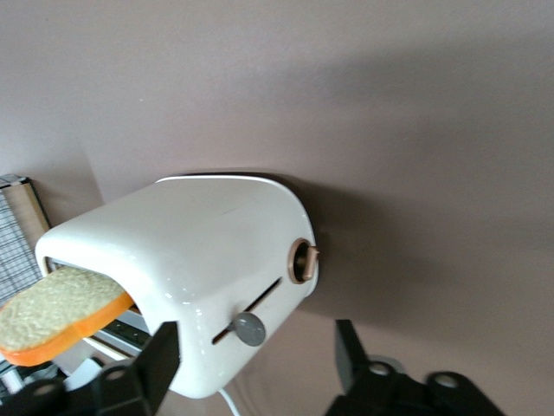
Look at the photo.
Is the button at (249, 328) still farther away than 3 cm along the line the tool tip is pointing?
Yes.
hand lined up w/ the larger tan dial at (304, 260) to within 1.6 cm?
No.
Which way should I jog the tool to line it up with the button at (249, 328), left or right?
Left.
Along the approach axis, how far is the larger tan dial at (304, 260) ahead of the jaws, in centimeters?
13.4 cm.
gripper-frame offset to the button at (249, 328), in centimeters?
Left 1.1 cm, then down 3.2 cm, then forward 5.7 cm.
